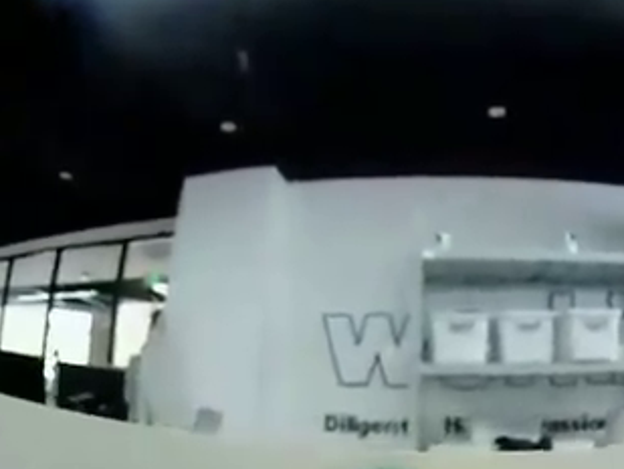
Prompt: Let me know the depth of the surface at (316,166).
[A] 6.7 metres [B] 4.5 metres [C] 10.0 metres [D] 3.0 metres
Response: D

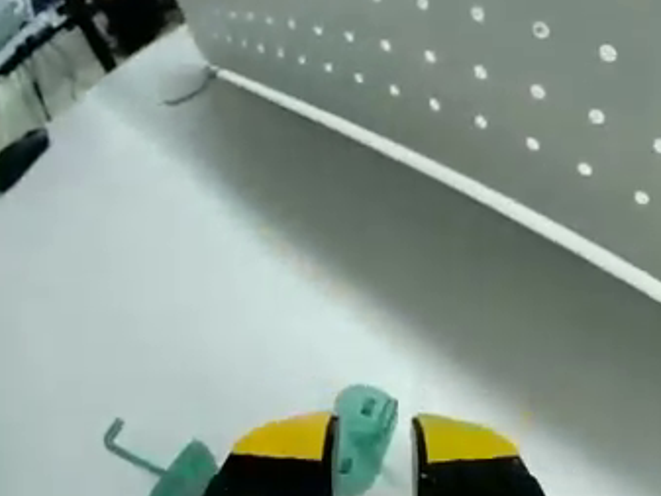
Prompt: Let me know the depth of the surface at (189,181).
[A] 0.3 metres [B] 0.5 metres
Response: A

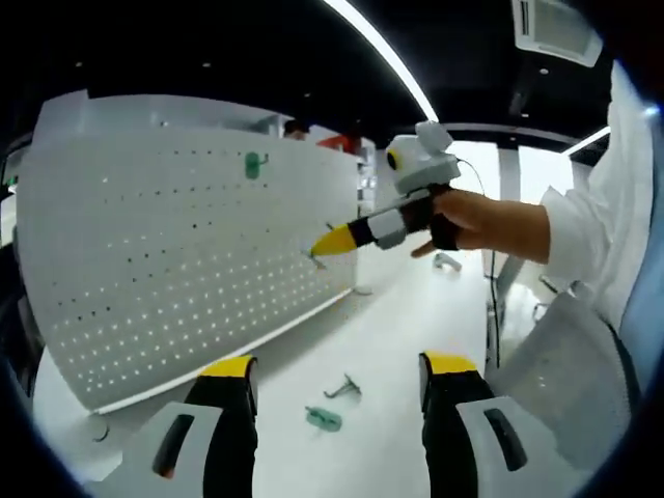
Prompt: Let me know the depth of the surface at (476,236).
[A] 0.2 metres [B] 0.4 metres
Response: A

